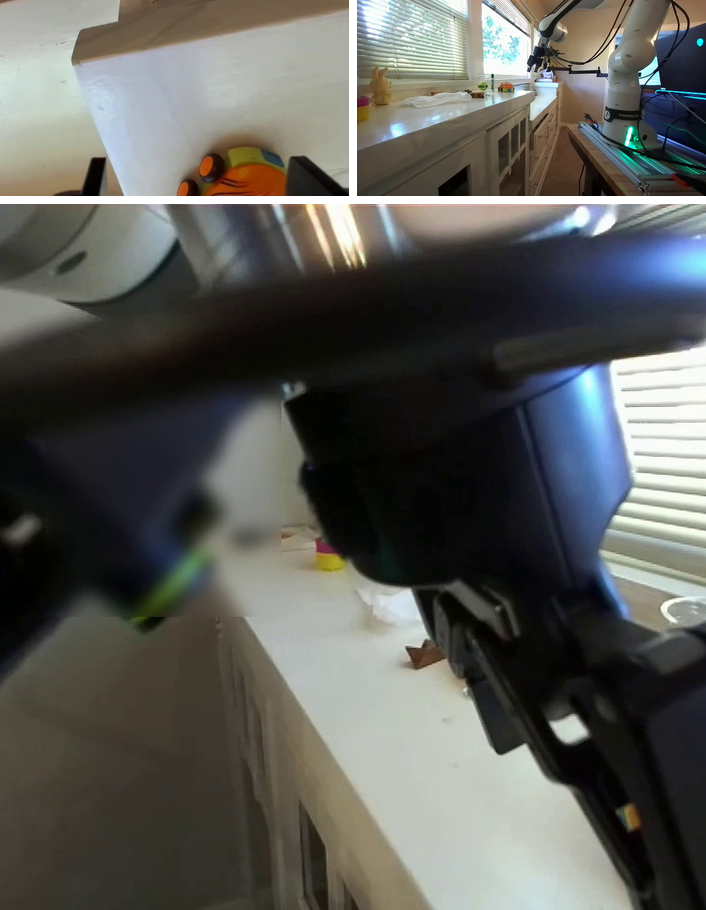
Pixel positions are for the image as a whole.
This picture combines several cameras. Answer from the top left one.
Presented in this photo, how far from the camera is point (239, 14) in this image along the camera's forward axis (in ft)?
0.911

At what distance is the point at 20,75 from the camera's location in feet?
1.637

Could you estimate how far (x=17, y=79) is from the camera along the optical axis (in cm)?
50.4

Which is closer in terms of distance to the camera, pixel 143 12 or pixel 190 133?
pixel 190 133

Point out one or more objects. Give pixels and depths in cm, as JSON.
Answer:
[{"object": "car", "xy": [248, 190], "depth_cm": 29.9}]

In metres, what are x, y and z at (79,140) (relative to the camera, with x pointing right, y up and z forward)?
(-0.171, -0.076, 0.589)

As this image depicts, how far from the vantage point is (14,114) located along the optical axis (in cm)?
54.0

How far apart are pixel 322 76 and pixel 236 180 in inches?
4.43

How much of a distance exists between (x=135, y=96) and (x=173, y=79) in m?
0.036

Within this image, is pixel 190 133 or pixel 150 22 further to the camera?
pixel 190 133

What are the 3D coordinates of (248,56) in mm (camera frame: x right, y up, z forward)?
(56, 32, 274)

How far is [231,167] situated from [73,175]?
16.40 inches

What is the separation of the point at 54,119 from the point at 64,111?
0.027m

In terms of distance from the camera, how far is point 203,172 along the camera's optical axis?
0.327 meters

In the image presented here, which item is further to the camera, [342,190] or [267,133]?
[267,133]

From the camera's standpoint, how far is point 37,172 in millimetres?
627

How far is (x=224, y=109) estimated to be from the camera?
0.306 m

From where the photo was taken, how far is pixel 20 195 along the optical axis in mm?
664
